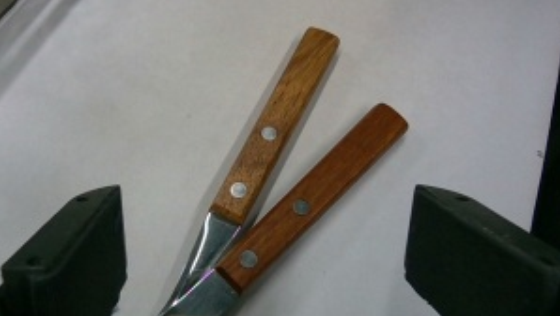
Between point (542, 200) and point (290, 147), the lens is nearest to point (290, 147).
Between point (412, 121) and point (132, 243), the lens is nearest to point (132, 243).
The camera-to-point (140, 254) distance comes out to 14.2 centimetres.
